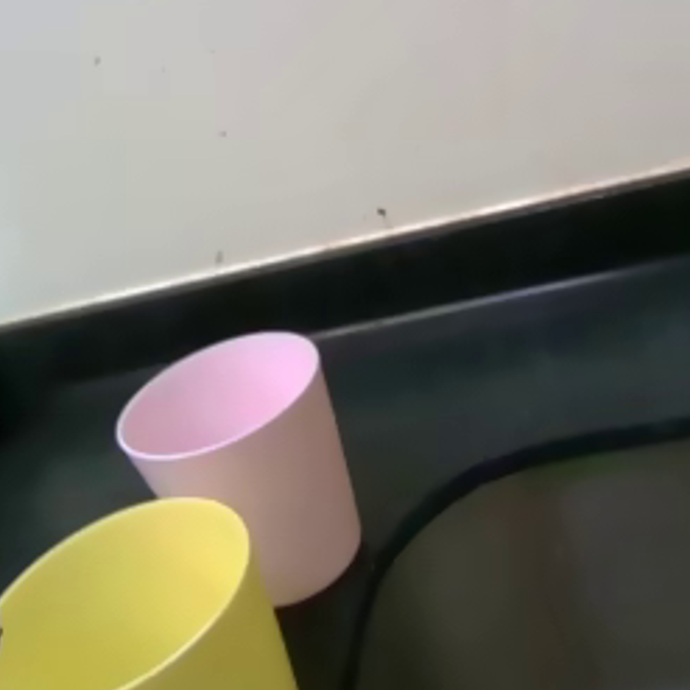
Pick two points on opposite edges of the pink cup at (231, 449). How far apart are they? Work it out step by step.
Actual size ≈ 9.9 cm
Opposite edges: (205, 349), (271, 600)
Size in the image = √((271 - 205)² + (600 - 349)²) = 260 px
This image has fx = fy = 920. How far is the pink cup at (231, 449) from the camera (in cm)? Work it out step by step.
Depth = focal length × actual size / size in the image = 920 × 9.9 / 260 = 35.0 cm
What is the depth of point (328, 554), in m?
0.344
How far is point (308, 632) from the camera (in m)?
0.329
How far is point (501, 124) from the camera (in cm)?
48.2
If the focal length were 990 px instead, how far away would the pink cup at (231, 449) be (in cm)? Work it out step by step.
Depth = focal length × actual size / size in the image = 990 × 9.9 / 260 = 37.7 cm
